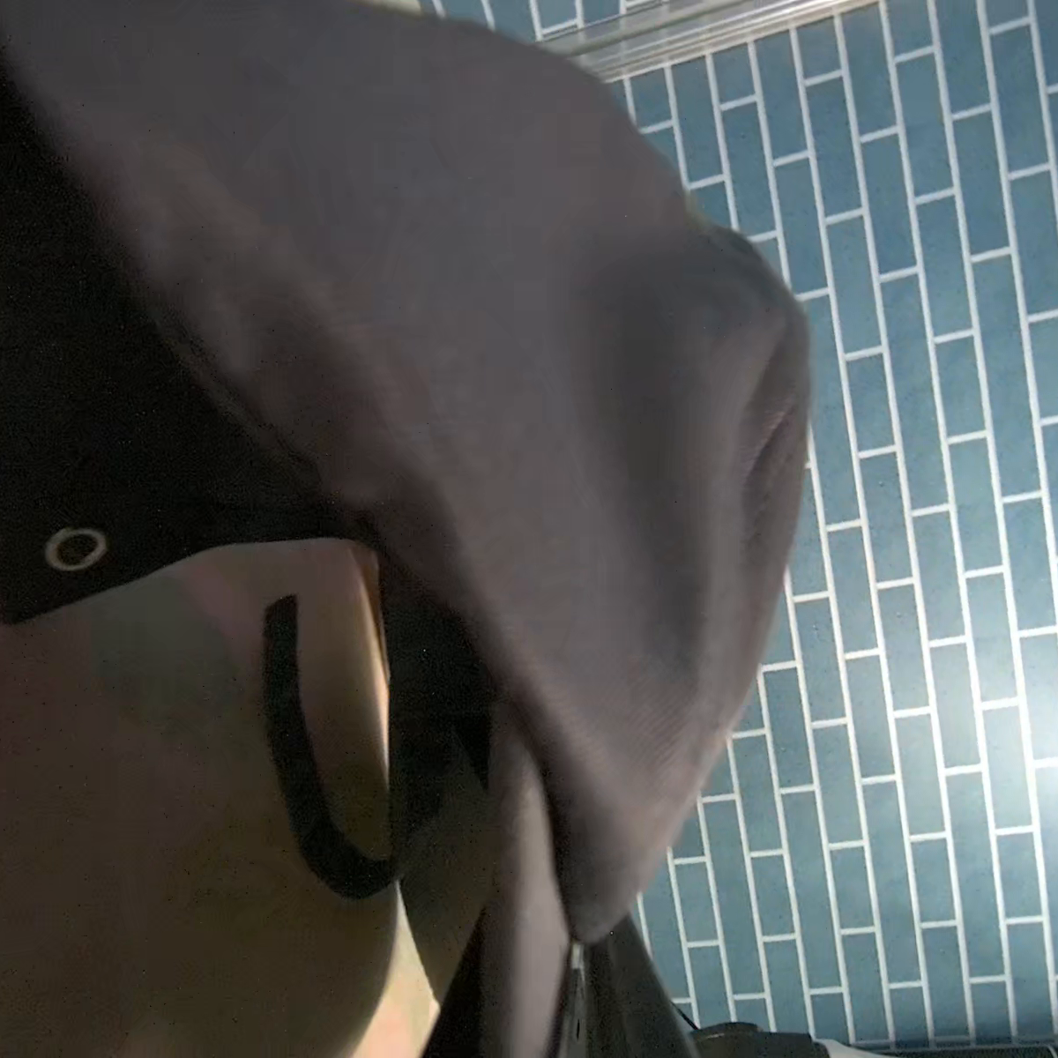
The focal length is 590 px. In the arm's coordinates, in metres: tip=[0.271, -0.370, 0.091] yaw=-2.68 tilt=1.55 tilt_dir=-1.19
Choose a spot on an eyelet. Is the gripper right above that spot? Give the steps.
Eyelet: pixel (78, 548)
Where the gripper would land: (153, 959)
Error right in the picture ≈ -0.064 m
Error up in the picture ≈ 0.021 m
Picture right, in the arm's axes = (cos(yaw), sin(yaw)) = (cos(-2.68), sin(-2.68)) = (-0.895, -0.445)
Picture up, in the arm's axes = (-sin(yaw), cos(yaw)) = (0.445, -0.895)
Move = error right · picture right + error up · picture up = -0.064 · (-0.895, -0.445) + 0.021 · (0.445, -0.895) = (0.067, 0.010) m
Goal = tip + move = (0.271, -0.370) + (0.067, 0.010) = (0.338, -0.360) m
Distance to move = √(0.067² + 0.010²) = 0.068 m
Lined up (within 0.02 m)? 0.068 ≥ 0.02, so no
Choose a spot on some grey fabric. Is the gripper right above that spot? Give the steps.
Grey fabric: pixel (458, 368)
Where the gripper would land: (153, 959)
Error right in the picture ≈ -0.076 m, ignoring height (the point only appears right of the landing spot because of the viewpoint)
Error up in the picture ≈ 0.013 m
Picture right, in the arm's axes = (cos(yaw), sin(yaw)) = (cos(-2.68), sin(-2.68)) = (-0.895, -0.445)
Picture up, in the arm's axes = (-sin(yaw), cos(yaw)) = (0.445, -0.895)
Move = error right · picture right + error up · picture up = -0.076 · (-0.895, -0.445) + 0.013 · (0.445, -0.895) = (0.074, 0.022) m
Goal = tip + move = (0.271, -0.370) + (0.074, 0.022) = (0.345, -0.348) m
Distance to move = √(0.074² + 0.022²) = 0.077 m
Lined up (within 0.02 m)? 0.077 ≥ 0.02, so no
